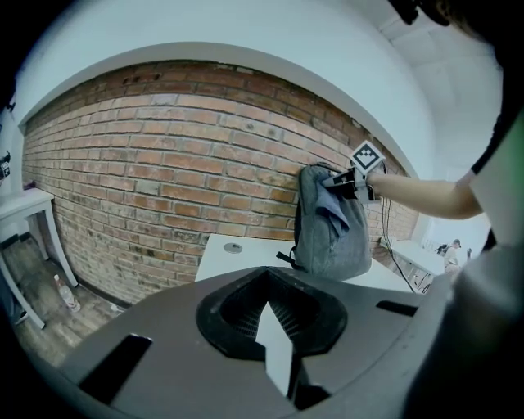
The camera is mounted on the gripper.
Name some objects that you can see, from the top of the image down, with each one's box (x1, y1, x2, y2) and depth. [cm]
1. gray backpack: [277, 163, 371, 281]; 30.1 cm
2. white table: [196, 234, 411, 292]; 33.0 cm

